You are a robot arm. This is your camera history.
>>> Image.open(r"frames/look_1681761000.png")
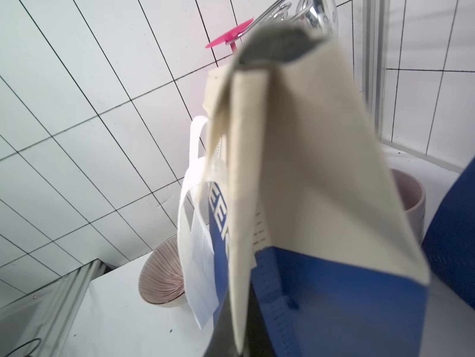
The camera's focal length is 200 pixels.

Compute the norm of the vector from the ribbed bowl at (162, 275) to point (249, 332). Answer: roughly 0.320 m
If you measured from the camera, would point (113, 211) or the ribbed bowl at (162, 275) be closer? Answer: the ribbed bowl at (162, 275)
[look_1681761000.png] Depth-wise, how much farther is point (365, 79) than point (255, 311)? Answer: roughly 0.362 m
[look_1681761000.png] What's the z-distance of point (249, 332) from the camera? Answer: roughly 0.063 m
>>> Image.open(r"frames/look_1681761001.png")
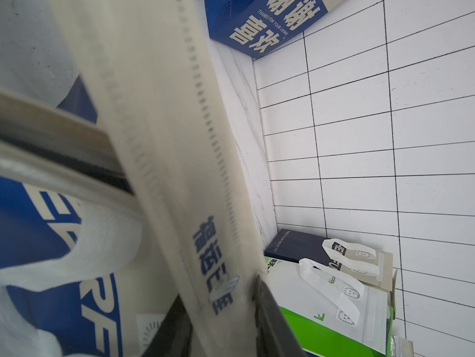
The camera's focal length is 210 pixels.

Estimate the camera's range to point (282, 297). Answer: roughly 0.432 m
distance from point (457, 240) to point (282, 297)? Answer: roughly 0.377 m
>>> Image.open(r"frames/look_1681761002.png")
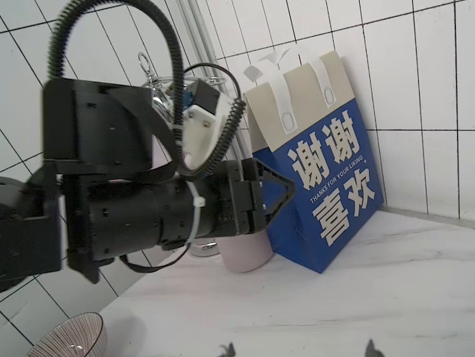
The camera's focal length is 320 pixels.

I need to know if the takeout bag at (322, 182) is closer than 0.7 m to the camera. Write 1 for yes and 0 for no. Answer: 1
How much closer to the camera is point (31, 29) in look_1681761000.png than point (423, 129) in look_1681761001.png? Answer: 0.168 m
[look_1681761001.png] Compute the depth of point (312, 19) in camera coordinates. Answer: roughly 0.483 m
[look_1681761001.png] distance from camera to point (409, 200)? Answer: roughly 0.489 m
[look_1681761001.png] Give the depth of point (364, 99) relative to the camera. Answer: roughly 0.493 m
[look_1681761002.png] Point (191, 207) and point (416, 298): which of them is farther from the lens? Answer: point (416, 298)
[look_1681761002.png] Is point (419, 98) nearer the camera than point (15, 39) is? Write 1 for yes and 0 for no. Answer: 1
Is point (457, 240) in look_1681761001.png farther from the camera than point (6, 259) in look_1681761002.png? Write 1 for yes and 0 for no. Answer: 1
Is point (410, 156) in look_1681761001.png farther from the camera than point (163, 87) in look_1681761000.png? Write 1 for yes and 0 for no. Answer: 1
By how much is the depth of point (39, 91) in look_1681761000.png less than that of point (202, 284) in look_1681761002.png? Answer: 0.254 m
